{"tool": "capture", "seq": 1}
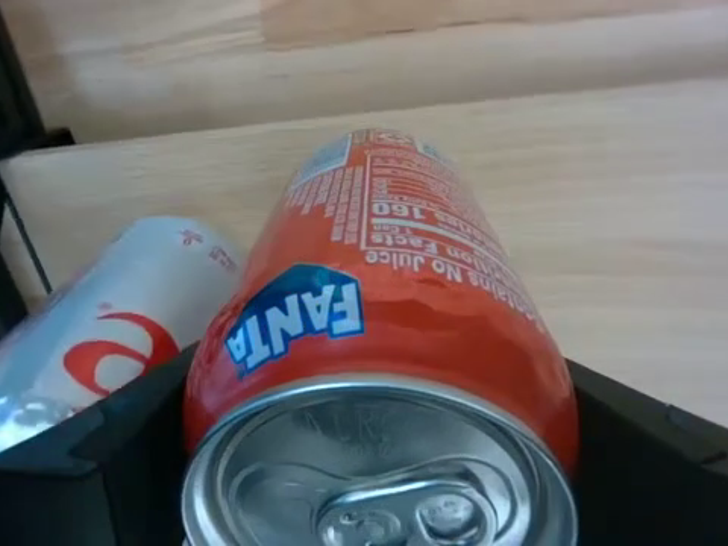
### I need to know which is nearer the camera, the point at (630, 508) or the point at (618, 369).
The point at (630, 508)

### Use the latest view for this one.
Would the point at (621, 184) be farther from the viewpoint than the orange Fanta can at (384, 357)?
Yes

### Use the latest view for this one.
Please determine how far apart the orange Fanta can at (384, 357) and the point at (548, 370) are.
~1.0in

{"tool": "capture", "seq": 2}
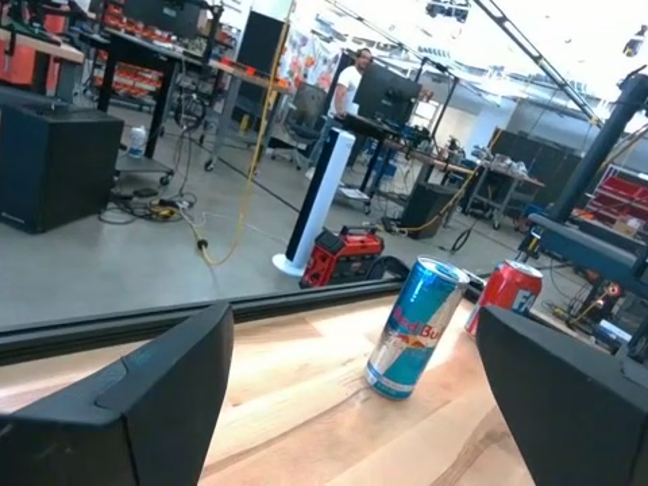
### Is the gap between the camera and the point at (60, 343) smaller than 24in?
Yes

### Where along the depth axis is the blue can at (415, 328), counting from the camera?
~15.5in

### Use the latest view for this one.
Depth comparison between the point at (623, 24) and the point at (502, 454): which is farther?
The point at (623, 24)

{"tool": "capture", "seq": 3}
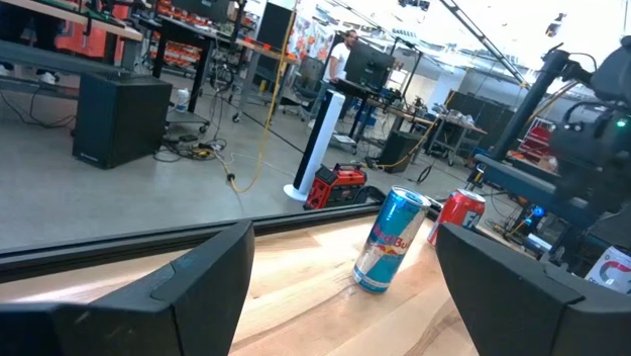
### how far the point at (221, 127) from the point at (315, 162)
~59.0in

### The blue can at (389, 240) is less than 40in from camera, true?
Yes

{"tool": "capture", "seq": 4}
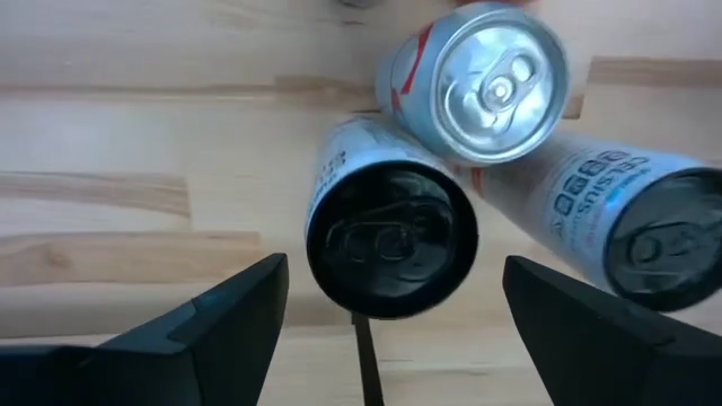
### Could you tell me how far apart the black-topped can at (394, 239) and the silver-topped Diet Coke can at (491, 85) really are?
~2.7in

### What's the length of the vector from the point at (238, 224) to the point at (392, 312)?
~7.3in

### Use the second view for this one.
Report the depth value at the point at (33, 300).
~61.8in

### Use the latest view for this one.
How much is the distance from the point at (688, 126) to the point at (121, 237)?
~17.0in

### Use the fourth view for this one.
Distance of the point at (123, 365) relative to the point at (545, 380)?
~3.5in

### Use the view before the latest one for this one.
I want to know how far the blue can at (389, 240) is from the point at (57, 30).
~110.8in

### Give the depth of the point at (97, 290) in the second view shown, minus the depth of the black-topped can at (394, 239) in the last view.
65.4in

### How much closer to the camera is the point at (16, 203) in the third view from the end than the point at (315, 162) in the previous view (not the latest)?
27.4in

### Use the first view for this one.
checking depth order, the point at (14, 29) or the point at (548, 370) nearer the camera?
The point at (548, 370)

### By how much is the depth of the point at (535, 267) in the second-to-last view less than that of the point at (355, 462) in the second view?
9.9in

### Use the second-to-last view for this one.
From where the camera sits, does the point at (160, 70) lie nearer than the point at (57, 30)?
No

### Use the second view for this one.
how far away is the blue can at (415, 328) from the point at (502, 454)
~5.6in

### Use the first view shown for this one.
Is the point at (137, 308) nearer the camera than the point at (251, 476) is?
No

